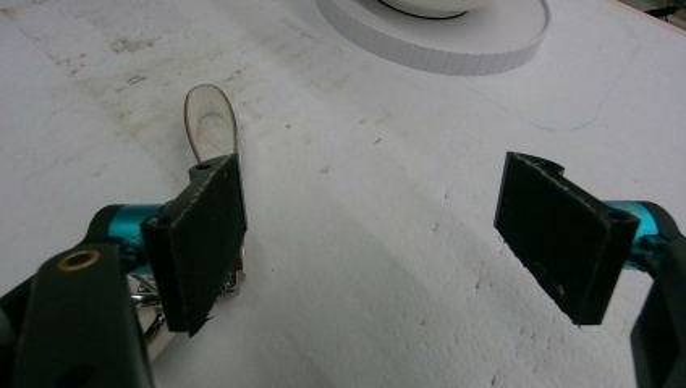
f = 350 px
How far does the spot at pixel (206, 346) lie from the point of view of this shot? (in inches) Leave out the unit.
4.4

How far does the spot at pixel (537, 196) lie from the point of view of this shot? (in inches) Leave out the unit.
3.4

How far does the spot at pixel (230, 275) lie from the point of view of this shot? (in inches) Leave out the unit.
4.8

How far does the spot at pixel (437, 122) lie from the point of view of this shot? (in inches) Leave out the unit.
7.3

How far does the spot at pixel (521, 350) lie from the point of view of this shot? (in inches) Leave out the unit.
4.8

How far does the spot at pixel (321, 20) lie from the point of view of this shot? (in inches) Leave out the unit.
9.0

